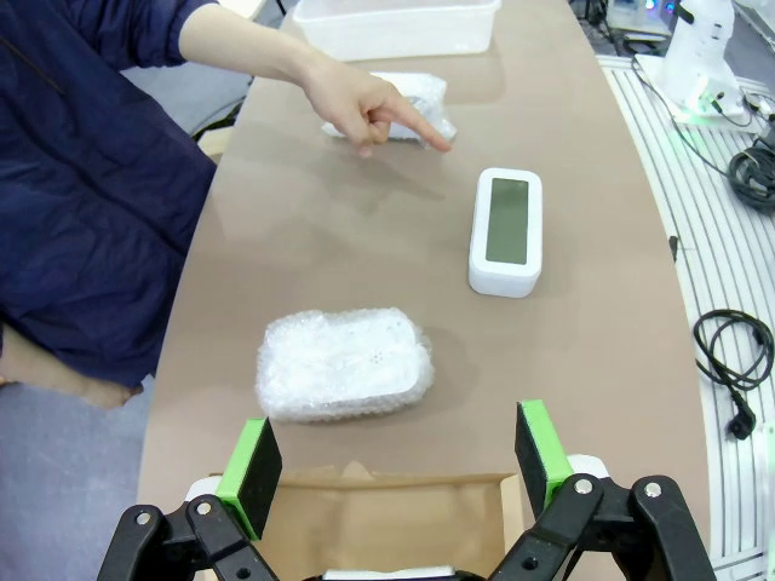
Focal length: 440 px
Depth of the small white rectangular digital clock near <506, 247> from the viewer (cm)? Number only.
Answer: 42.0
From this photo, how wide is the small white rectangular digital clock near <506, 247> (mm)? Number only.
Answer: 70
